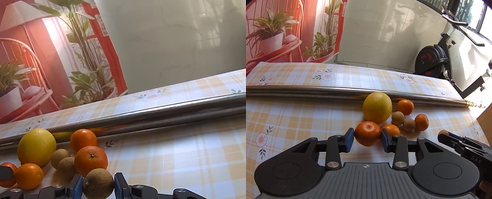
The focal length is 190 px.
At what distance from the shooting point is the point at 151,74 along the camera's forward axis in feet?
4.427

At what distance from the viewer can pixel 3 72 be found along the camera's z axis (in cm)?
70.5

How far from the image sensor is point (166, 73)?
1.333 metres

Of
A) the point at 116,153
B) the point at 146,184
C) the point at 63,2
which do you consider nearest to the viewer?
the point at 146,184

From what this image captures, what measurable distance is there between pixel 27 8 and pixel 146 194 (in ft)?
3.120

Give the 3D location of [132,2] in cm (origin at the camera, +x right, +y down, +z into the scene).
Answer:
(7.9, -64.6, 117.0)

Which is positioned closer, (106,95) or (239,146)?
(239,146)

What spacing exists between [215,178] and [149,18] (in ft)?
3.980

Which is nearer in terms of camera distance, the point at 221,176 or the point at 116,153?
the point at 221,176

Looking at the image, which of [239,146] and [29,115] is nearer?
[239,146]

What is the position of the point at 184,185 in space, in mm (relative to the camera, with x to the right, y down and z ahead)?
(59, 77, 160)

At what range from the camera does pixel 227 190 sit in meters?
0.138

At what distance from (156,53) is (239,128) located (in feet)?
3.755

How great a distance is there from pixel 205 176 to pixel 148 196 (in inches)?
4.27

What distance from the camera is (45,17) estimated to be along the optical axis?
2.762 ft

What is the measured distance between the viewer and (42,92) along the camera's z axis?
33.35 inches

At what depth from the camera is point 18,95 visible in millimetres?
757

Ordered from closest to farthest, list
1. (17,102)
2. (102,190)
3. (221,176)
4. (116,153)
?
(102,190)
(221,176)
(116,153)
(17,102)

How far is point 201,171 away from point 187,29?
121.4 cm

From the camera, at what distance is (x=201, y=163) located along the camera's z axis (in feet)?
0.585

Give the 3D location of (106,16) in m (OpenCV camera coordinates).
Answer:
(-0.094, -0.570, 1.225)

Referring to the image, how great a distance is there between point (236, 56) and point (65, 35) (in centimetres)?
112.4

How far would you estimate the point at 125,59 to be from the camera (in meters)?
1.326
